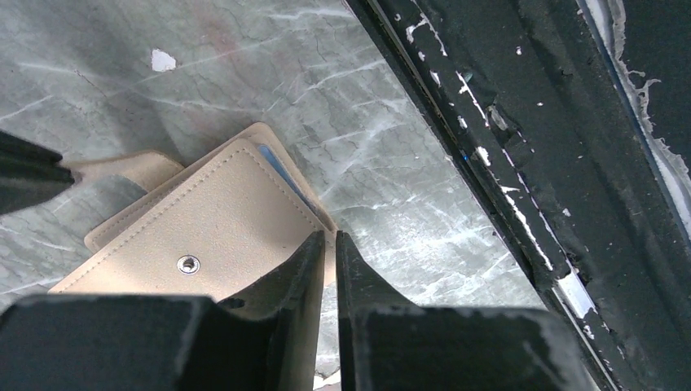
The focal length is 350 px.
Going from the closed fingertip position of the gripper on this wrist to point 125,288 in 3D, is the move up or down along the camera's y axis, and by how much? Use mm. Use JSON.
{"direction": "down", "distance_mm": 21}

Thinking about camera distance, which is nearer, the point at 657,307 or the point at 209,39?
the point at 209,39

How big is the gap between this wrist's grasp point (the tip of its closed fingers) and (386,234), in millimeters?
32

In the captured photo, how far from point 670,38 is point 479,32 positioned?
0.242 ft

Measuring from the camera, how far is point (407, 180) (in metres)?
0.16

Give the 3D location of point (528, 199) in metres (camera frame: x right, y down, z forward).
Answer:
(0.085, 0.001, 0.162)

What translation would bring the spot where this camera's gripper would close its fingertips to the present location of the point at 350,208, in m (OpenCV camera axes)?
(0.009, -0.012, 0.013)

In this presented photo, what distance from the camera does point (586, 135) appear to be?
5.97 inches

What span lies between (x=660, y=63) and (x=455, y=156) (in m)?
0.09

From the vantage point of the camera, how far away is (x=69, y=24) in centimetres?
13.6

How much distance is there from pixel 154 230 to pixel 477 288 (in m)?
0.15

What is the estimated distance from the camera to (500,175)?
0.518 feet

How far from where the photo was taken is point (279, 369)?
57 millimetres

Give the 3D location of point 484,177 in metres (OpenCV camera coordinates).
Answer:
(0.063, -0.009, 0.159)

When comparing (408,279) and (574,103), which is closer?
(574,103)

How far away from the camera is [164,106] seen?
0.15 m

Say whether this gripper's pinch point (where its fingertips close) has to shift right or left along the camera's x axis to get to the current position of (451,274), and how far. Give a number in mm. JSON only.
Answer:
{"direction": "right", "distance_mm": 59}

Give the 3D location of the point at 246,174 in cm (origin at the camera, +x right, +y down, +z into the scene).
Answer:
(-3.8, -0.9, 13.7)

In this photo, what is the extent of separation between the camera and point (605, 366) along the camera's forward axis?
196mm

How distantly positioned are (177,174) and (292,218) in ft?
0.18

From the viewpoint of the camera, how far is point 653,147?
152mm

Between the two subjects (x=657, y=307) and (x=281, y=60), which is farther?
(x=657, y=307)

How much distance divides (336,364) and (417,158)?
12.1cm

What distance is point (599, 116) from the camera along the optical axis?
0.15 m

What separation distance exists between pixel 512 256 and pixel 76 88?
209mm
